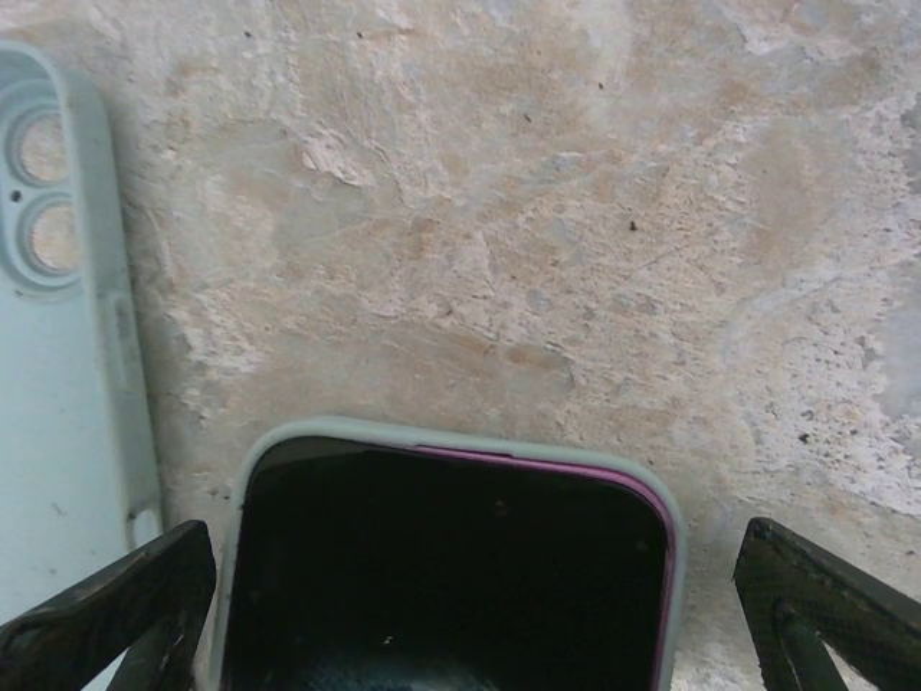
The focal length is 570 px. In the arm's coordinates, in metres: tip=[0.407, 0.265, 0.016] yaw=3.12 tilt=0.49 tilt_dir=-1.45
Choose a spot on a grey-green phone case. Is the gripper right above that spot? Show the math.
Grey-green phone case: at (51, 418)
Spot straight below the gripper: (478, 552)
Offset right in the picture ≈ -0.081 m
Offset up in the picture ≈ 0.022 m
Picture right, in the arm's axes = (cos(yaw), sin(yaw)) = (cos(3.12), sin(3.12)) = (-1.000, 0.022)
Picture up, in the arm's axes = (-sin(yaw), cos(yaw)) = (-0.022, -1.000)
Move = offset right × picture right + offset up × picture up = -0.081 × (-1.000, 0.022) + 0.022 × (-0.022, -1.000) = (0.081, -0.024) m
Target = tip + move = (0.407, 0.265) + (0.081, -0.024) = (0.488, 0.241) m
Distance to move = √(0.081² + (-0.024)²) = 0.084 m
Lined up (within 0.02 m)? 0.084 ≥ 0.02, so no
